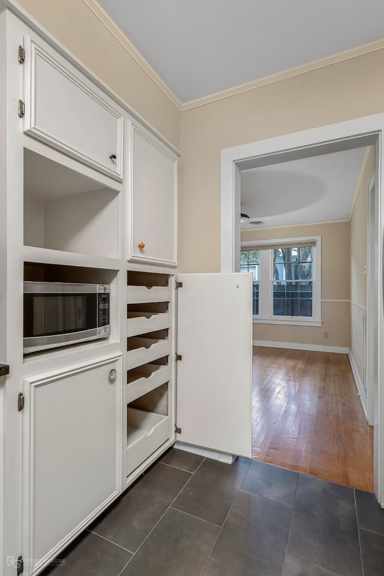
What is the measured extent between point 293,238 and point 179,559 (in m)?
5.51

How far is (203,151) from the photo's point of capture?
2.07 m

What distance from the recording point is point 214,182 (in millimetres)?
2021

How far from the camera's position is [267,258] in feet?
20.4

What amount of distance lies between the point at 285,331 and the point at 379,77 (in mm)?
4895

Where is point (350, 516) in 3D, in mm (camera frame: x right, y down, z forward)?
(793, 1147, 1458)

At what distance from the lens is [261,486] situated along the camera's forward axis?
1666mm

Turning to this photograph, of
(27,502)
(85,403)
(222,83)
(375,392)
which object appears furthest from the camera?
(222,83)

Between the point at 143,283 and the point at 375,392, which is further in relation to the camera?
the point at 143,283

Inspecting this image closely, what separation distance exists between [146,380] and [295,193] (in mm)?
3248

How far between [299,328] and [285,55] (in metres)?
4.94

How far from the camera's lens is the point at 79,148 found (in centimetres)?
124

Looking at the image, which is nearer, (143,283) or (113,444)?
(113,444)

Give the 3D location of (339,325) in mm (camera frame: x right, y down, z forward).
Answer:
(2803, 705, 5508)

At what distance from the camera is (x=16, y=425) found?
38.9 inches

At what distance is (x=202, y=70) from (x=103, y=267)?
4.66 feet

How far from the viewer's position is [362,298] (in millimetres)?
3416

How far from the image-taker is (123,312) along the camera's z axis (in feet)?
4.99

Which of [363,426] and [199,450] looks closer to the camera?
[199,450]

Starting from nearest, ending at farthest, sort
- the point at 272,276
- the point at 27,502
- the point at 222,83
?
1. the point at 27,502
2. the point at 222,83
3. the point at 272,276

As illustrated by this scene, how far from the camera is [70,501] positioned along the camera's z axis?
3.88 ft

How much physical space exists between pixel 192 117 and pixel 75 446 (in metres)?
2.17

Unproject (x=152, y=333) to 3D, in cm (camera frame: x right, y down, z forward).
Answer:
(-29, 33, 210)
